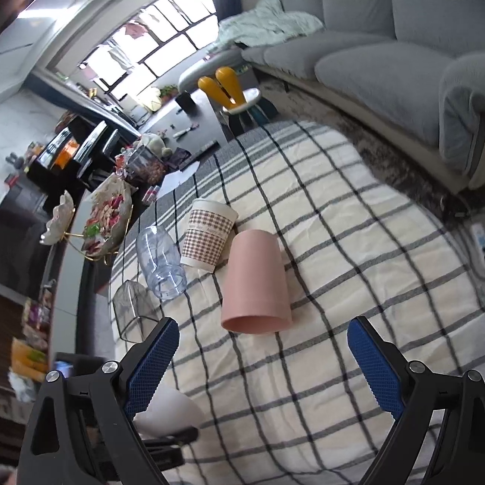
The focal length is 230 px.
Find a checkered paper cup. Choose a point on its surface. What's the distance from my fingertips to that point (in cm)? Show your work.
Where the fingertips would meet: at (265, 320), depth ≈ 12.9 cm
Checkered paper cup: at (213, 219), depth ≈ 30.6 cm
Ahead = object depth − fingertip depth = 30.6 − 12.9 = 17.7 cm
Right of the fingertips ≈ -6.9 cm
Down from the fingertips ≈ -8.7 cm
Distance = √(ahead² + right² + down²) = √(17.7² + (-6.9)² + (-8.7)²) = 20.9 cm
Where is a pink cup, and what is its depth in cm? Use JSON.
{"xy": [256, 305], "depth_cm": 20.8}
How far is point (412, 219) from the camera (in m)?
0.235
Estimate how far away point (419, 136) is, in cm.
47.8
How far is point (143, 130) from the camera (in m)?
3.075
